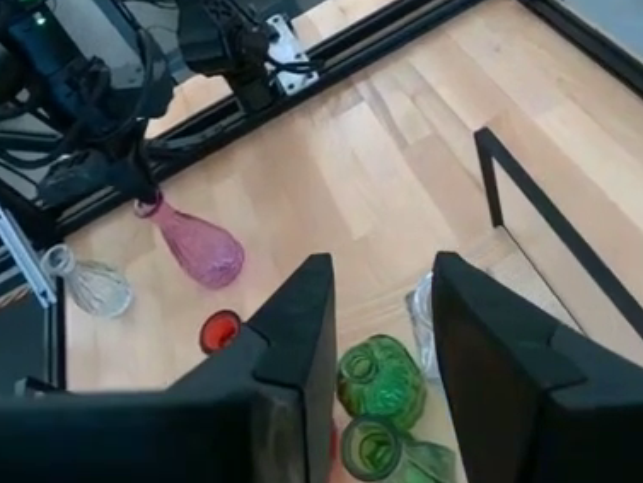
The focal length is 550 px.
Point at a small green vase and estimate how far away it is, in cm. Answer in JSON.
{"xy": [381, 379], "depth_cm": 40.0}
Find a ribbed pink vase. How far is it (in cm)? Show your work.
Pixel: (207, 250)
Edge pixels: (172, 253), (205, 221)
Apparent size = sqrt((205 - 172)**2 + (253 - 221)**2) = 46 px
Physical size ~ 5.0 cm
Distance from the camera = focal length * physical size / apparent size = 550 * 5.0 / 46 = 59.8 cm
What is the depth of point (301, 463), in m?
0.066
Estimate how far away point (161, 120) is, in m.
0.834
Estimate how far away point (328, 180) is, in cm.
67.0
